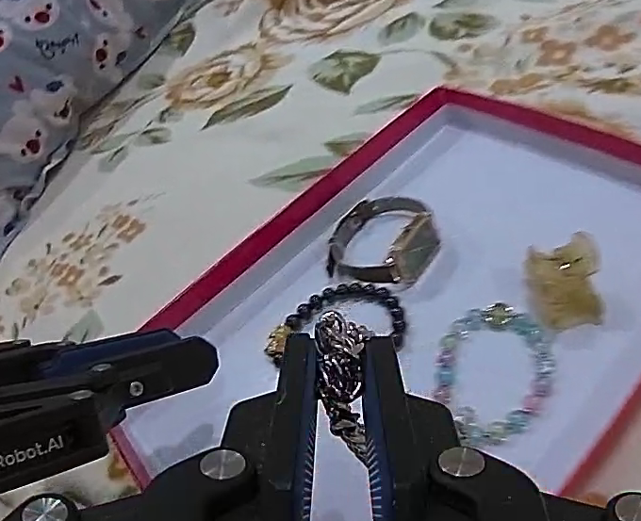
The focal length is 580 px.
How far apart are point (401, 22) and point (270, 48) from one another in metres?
0.154

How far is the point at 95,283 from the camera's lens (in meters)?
0.441

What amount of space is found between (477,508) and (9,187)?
63.6cm

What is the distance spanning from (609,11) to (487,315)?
293 millimetres

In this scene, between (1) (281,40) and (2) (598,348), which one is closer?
(2) (598,348)

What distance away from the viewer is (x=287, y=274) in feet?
1.094

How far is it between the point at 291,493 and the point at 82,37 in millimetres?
679

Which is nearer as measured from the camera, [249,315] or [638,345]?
[638,345]

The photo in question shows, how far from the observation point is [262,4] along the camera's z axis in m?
0.625

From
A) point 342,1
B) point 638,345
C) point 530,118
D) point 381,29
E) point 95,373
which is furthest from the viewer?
point 342,1

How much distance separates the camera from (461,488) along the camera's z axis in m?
0.077

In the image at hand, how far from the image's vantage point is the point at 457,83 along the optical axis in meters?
0.425

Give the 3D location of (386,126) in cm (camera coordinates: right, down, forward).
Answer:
(4.1, -8.2, 35.1)

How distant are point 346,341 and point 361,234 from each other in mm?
215

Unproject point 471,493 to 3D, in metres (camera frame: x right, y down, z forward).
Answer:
(0.021, 0.033, 0.076)

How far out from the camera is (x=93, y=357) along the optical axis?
0.211m

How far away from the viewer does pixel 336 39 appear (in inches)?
21.45

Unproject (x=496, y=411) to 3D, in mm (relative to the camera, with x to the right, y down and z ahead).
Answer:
(73, 65, 232)

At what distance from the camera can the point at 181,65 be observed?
67.0 cm

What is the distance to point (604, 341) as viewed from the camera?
23.3cm

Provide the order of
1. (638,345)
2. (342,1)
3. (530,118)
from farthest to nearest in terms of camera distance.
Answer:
(342,1), (530,118), (638,345)

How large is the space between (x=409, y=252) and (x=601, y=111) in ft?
0.551

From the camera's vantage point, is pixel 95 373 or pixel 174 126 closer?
pixel 95 373
